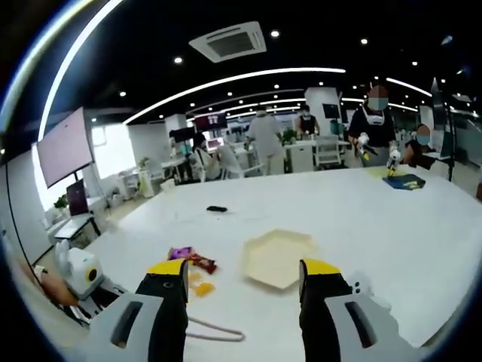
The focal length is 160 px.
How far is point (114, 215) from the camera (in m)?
2.956
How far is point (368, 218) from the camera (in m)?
0.451
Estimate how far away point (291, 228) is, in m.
0.524
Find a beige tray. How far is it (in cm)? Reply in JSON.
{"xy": [272, 256], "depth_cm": 41.2}
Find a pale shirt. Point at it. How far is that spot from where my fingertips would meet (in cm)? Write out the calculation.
Where the fingertips would meet: pixel (257, 252), depth ≈ 12.8 cm
Pale shirt: pixel (263, 130), depth ≈ 226.6 cm
Forward = object depth - fingertip depth = 226.6 - 12.8 = 213.8 cm
Right of the fingertips ≈ 28.9 cm
Down from the fingertips ≈ -90.5 cm
Distance = √(forward² + right² + down²) = √(213.8² + 28.9² + (-90.5)²) = 234.0 cm
